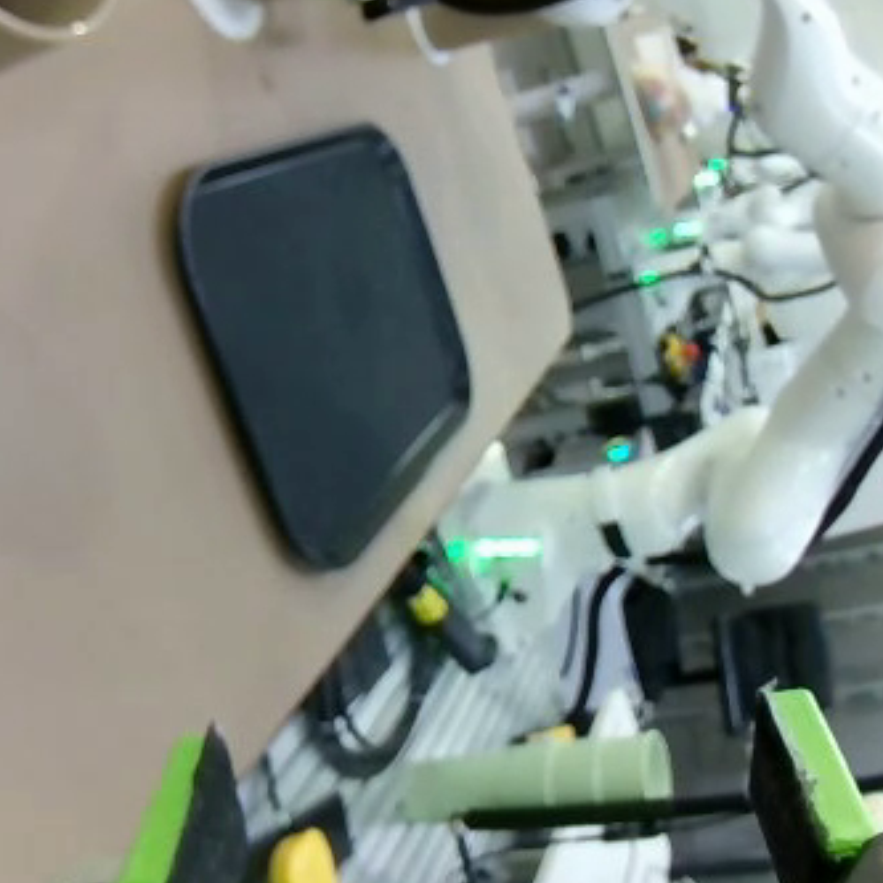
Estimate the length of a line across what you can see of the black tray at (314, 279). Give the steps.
Actual size ≈ 26.0 cm
Edges: (271, 152), (391, 514)
Apparent size = √((391 - 271)² + (514 - 152)²) = 381 px
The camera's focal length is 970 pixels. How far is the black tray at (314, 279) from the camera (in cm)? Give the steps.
Depth = focal length × actual size / apparent size = 970 × 26.0 / 381 = 66.2 cm
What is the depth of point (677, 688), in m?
3.125
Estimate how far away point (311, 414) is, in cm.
61.1
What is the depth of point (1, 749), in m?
0.349
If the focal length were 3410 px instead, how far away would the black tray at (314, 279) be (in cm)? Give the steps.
Depth = focal length × actual size / apparent size = 3410 × 26.0 / 381 = 232.7 cm
